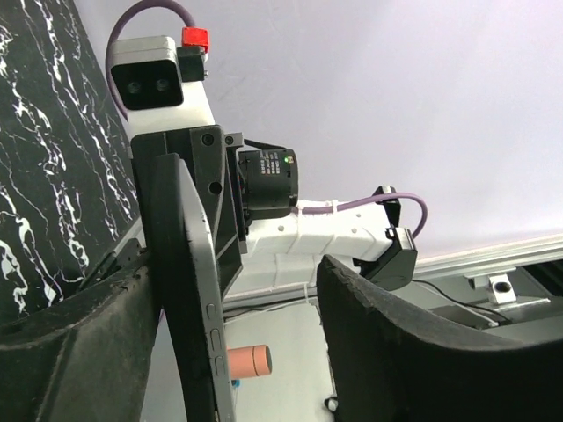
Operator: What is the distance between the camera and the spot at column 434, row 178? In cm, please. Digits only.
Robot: 76.6
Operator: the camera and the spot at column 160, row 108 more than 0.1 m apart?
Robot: Yep.
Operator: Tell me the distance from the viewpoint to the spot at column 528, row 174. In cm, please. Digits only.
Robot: 76.8
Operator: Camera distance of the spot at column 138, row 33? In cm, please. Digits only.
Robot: 63.1
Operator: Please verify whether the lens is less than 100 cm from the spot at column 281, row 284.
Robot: Yep.
